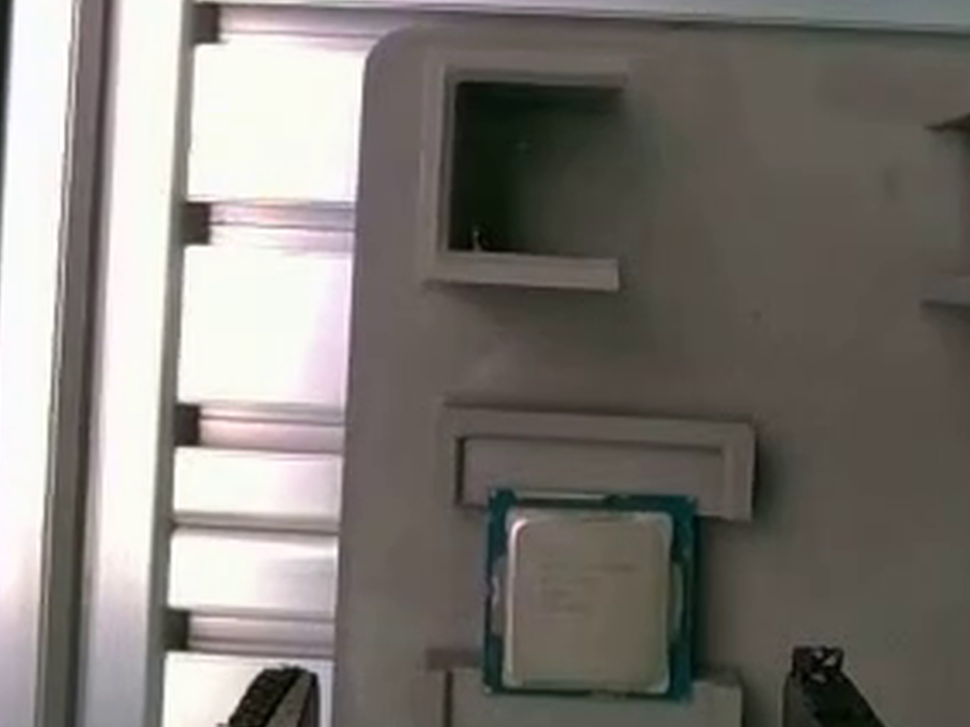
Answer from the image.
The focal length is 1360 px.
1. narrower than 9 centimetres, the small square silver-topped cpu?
Yes
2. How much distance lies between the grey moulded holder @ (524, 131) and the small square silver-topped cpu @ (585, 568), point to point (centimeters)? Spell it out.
Eight centimetres
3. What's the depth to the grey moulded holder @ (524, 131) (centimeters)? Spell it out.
Twenty-six centimetres
